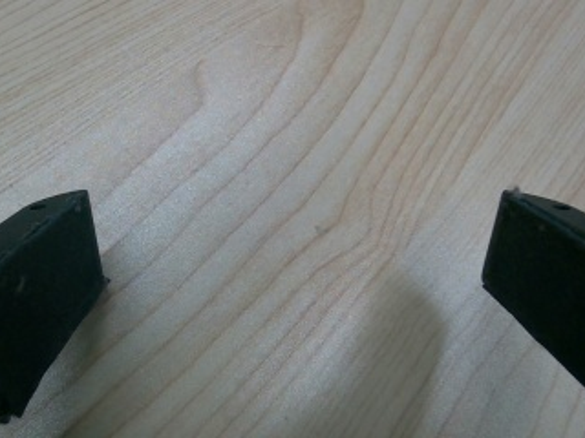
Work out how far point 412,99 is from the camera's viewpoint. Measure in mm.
141 mm
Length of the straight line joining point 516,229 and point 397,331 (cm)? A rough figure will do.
4 cm
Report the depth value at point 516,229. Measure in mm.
82 mm
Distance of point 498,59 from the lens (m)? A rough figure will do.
0.16 m
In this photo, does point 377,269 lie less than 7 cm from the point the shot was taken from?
nope
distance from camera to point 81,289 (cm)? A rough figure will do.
7 cm
